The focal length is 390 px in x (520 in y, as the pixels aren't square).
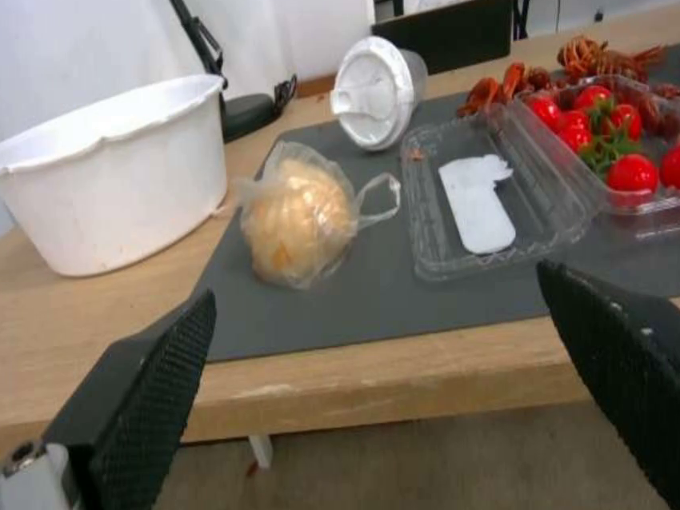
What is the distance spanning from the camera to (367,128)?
1.396ft

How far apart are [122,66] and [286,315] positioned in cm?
77.7

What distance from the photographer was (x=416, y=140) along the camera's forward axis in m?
0.41

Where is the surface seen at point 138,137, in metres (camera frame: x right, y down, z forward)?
(-0.168, -0.073, 0.322)

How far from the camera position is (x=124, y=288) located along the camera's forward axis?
0.34m

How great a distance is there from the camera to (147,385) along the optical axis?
3.17 inches

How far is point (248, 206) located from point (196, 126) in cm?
12.2

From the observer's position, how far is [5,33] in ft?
2.65

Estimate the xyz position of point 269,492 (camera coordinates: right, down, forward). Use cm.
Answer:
(-20.0, 50.6, 110.2)

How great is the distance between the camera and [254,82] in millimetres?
813

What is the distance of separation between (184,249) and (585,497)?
39.97 inches

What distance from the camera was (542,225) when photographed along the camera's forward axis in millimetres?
257

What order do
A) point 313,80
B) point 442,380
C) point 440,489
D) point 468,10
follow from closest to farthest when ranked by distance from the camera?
point 442,380, point 468,10, point 313,80, point 440,489

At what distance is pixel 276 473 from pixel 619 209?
1.10m

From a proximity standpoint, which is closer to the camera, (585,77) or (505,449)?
(585,77)

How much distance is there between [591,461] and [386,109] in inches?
37.80

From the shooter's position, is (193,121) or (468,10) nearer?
(193,121)

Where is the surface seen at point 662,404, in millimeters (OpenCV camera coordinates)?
(61, 21, 73)

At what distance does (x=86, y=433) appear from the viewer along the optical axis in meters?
0.07

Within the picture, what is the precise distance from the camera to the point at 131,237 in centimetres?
35.5

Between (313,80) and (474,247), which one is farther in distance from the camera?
(313,80)

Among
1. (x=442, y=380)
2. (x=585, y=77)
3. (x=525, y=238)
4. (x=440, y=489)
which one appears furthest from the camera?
(x=440, y=489)

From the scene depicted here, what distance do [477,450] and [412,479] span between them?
190 millimetres
